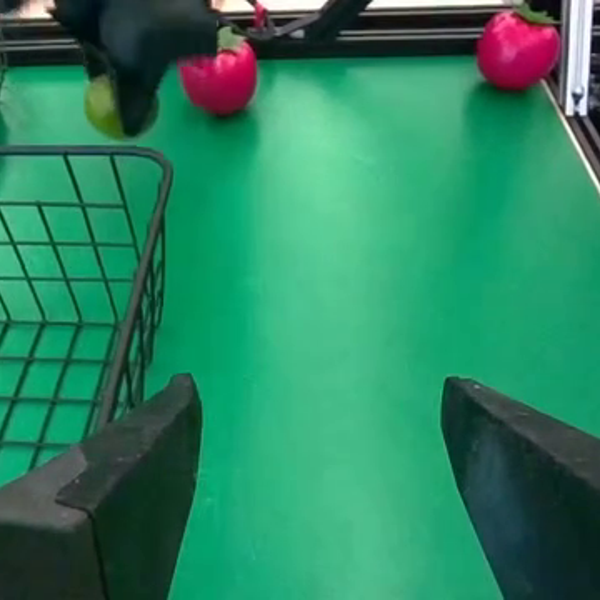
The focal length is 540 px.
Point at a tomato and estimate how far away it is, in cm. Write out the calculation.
Position in the image: (520, 39)
Endpoints: (477, 47), (559, 47)
Size in pixels = 559 - 477 = 82 px
True size: about 6.9 cm
Depth = focal length * true size / size in pixels = 540 * 6.9 / 82 = 45.4 cm
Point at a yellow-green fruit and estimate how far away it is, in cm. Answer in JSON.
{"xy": [100, 109], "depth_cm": 41.1}
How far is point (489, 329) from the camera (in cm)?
34.2
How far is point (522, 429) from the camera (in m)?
0.080
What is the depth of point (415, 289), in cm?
36.3
